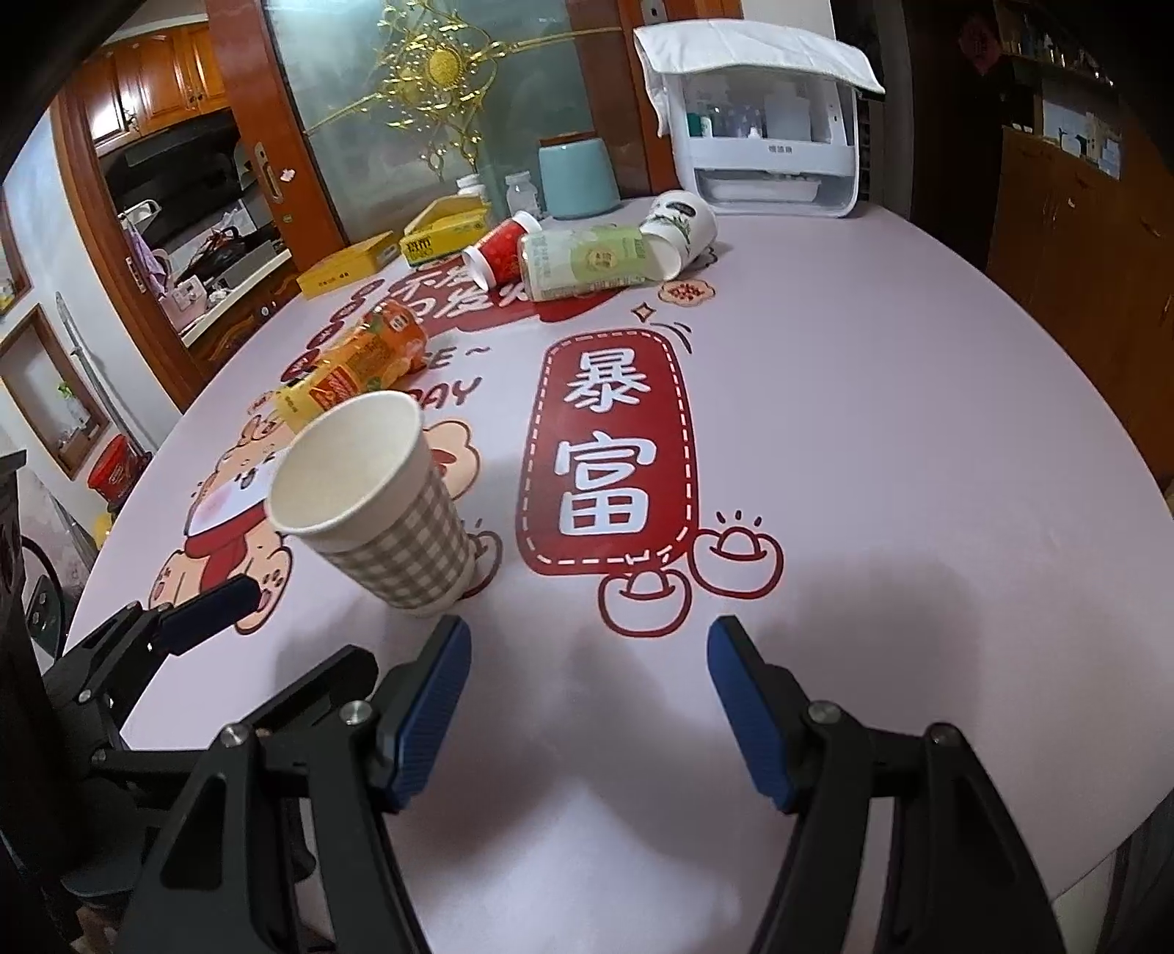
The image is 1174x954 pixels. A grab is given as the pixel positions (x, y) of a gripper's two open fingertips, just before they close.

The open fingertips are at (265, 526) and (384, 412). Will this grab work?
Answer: No

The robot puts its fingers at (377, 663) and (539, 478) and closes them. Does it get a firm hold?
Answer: No

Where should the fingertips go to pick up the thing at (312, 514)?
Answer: [[296, 572], [453, 437]]

